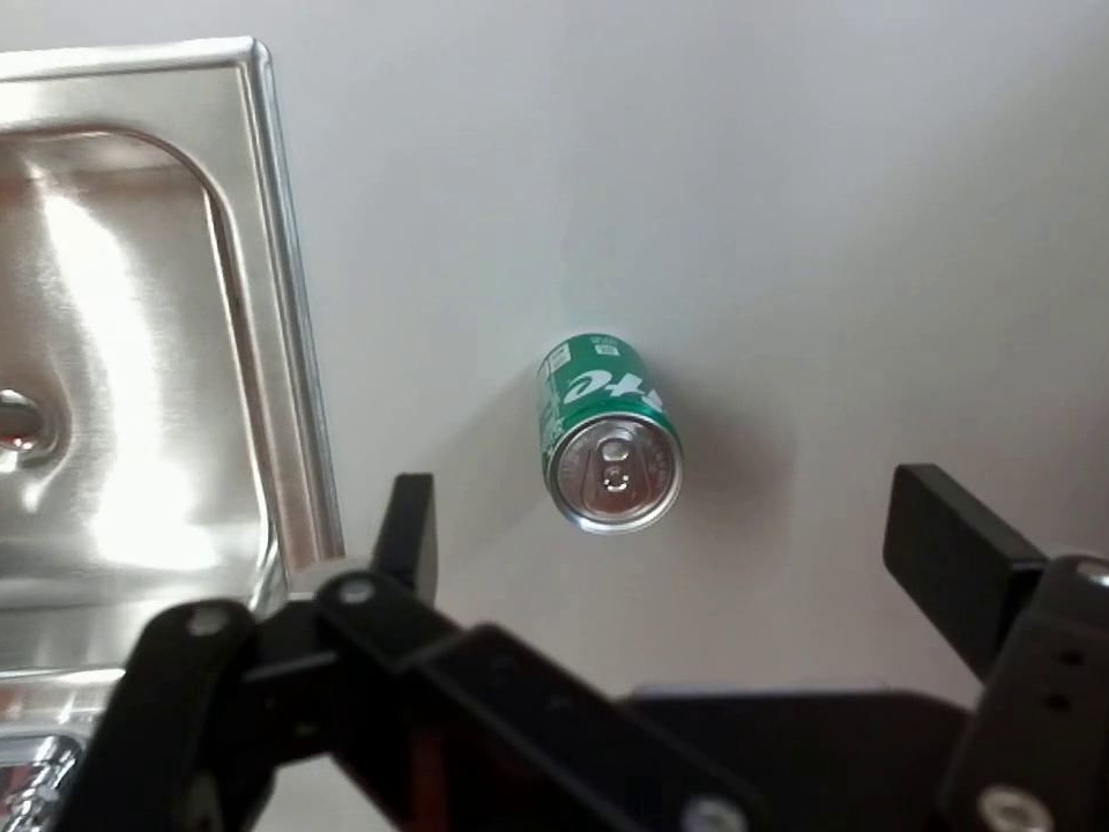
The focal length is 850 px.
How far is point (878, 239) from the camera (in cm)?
39.8
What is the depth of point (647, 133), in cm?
38.2
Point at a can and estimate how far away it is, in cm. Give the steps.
Location: (611, 440)
Opposite edges: (541, 438), (672, 427)
Size in pixels = √((672 - 541)² + (438 - 427)²) = 131 px
True size ≈ 5.2 cm
Distance = focal length · true size / size in pixels = 850 · 5.2 / 131 = 33.7 cm
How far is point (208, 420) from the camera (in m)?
0.475
